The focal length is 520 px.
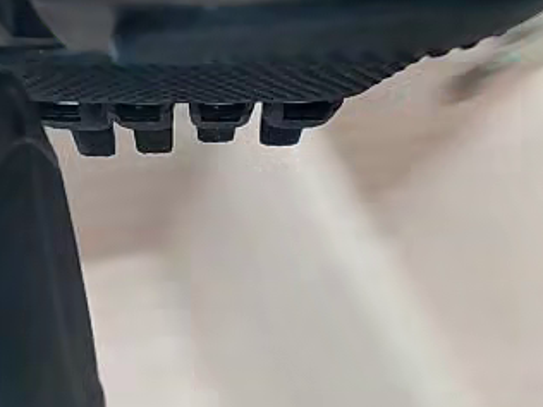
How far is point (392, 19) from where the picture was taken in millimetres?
61

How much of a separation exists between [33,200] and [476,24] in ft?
0.18

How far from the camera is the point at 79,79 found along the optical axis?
7.3cm

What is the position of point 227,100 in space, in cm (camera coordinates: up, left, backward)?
(1.7, 0.7, -8.7)

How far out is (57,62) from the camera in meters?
0.07

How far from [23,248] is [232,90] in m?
0.04

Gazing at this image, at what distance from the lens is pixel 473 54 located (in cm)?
55.4

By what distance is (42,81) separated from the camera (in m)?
0.07

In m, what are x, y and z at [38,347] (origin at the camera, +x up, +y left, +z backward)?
(-0.017, 0.027, -0.056)

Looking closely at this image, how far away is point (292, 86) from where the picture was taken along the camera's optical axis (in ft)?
0.27

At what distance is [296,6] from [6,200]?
0.04m

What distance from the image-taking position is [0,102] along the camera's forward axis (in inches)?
2.05

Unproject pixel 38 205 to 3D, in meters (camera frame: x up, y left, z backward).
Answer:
(0.000, 0.027, -0.057)

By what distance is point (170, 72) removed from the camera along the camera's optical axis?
0.238 feet

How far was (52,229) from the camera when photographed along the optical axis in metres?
0.06
